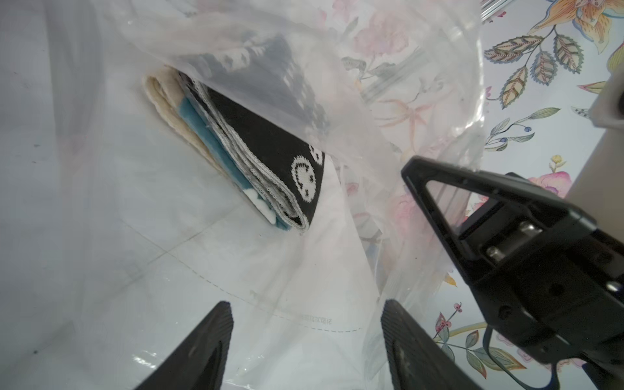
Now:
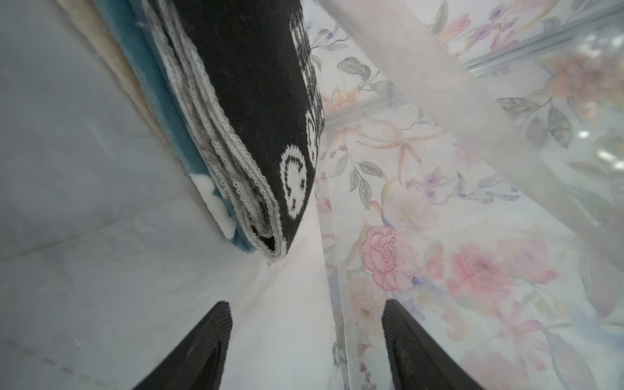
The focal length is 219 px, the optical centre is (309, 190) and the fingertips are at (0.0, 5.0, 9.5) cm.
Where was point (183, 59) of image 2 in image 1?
[228, 133]
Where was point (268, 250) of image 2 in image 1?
[298, 225]
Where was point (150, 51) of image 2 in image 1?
[212, 134]
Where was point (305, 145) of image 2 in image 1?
[309, 152]
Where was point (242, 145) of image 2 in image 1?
[266, 167]
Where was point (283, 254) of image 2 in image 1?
[307, 226]
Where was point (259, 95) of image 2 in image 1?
[269, 135]
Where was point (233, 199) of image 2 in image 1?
[269, 198]
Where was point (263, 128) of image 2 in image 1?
[276, 153]
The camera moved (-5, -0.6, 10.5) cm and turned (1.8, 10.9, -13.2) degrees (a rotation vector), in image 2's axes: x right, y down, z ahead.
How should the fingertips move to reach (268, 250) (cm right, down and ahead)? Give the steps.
Same point in image 1: (298, 225)
Lens distortion: small
Corrected for the turn = (298, 225) rotated by (-1.8, -10.9, 13.2) degrees = (247, 225)
Disparity in y = 225 - 250 = -25 px
Pixels from centre = 225 - 190 = 35 px
Depth = (focal length * move down - pixels from centre * move ahead) / disparity = (219 * (-0.6) - 35 * 10.5) / (-25) = (-131.4 - 367.5) / (-25) = -498.9 / (-25) = 20.0 cm
Right of the camera ≈ -3.8 cm
Down from the camera ≈ 5.1 cm
From the fingertips = (right, down, depth) - fingertips = (-3.8, 5.1, 20.0) - (0.0, 5.0, 9.5) = (-3.8, 0.1, 10.5) cm
Between the fingers? no
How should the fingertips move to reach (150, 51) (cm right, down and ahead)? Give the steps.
Same point in image 1: (212, 134)
Lens distortion: small
Corrected for the turn = (212, 134) rotated by (-1.8, -10.9, 13.2) degrees = (175, 108)
Disparity in y = 108 - 51 = 57 px
Pixels from centre = 108 - 190 = -82 px
Depth = (focal length * move down - pixels from centre * move ahead) / disparity = (219 * (-0.6) - (-82) * 10.5) / 57 = (-131.4 - (-861)) / 57 = 729.6 / 57 = 12.8 cm
Right of the camera ≈ -9.3 cm
Down from the camera ≈ -7.6 cm
From the fingertips = (right, down, depth) - fingertips = (-9.3, -7.6, 12.8) - (0.0, 5.0, 9.5) = (-9.3, -12.6, 3.3) cm
Between the fingers? no
